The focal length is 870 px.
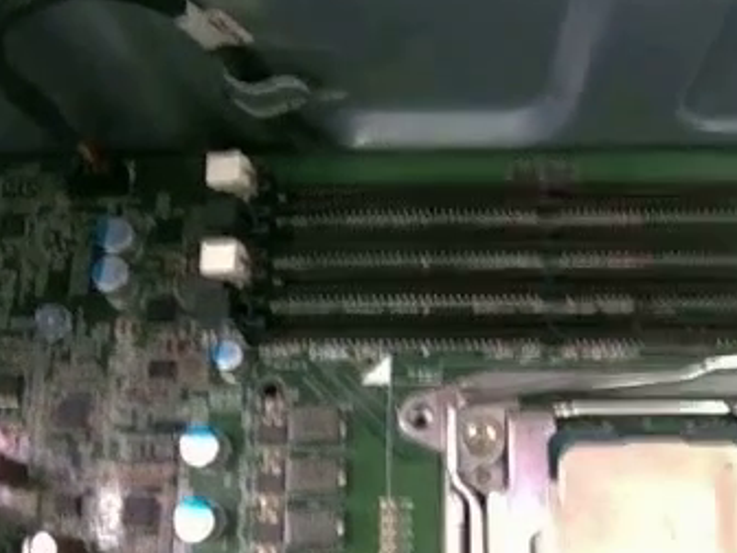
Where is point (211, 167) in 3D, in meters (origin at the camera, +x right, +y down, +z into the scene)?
(-0.033, -0.023, 0.186)

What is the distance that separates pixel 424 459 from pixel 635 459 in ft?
0.139

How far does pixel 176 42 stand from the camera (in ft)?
0.564

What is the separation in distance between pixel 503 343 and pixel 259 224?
58mm

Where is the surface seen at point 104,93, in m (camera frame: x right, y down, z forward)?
(-0.055, -0.038, 0.186)

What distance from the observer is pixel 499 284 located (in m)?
0.190

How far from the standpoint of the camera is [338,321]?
7.47 inches

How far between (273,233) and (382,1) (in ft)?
0.182

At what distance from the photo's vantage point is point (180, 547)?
175 mm

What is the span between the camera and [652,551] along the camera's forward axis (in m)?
0.162

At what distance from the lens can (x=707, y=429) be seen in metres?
0.172

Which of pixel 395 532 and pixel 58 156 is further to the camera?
pixel 58 156

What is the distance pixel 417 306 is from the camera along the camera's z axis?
0.190 m

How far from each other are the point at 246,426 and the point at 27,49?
0.279ft

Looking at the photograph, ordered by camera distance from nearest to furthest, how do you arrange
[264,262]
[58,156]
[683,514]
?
[683,514] < [264,262] < [58,156]

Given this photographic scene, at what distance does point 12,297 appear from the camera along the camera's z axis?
198 mm

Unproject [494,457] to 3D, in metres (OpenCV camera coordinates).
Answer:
(0.025, 0.036, 0.173)

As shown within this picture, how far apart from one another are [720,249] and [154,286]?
12.5 cm

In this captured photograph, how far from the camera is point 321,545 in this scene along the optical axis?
17.0 centimetres

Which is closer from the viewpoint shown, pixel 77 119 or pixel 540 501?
pixel 540 501

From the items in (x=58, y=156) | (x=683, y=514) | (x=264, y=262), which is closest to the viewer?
(x=683, y=514)

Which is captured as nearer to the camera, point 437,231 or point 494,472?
point 494,472
